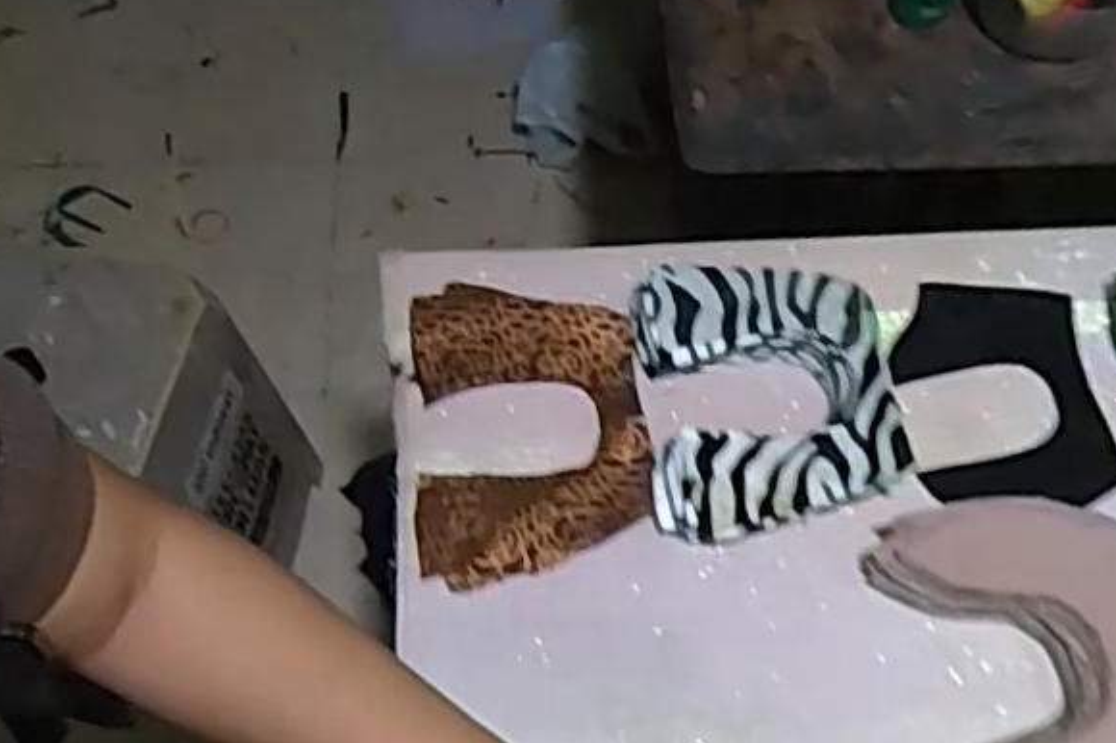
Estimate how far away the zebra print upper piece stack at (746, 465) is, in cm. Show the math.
Edge pixels: (654, 456), (914, 456)
Physical span ≈ 14.3 cm
Span in pixels = 914 − 654 = 260 px
Focal length ≈ 1160 px
Depth = focal length × physical span ÷ span in pixels = 1160 × 14.3 ÷ 260 = 63.8 cm
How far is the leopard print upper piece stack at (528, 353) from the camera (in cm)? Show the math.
Edge pixels: (471, 283), (471, 591)
Physical span ≈ 17.1 cm
Span in pixels = 591 − 283 = 308 px
Depth = focal length × physical span ÷ span in pixels = 1160 × 17.1 ÷ 308 = 64.4 cm
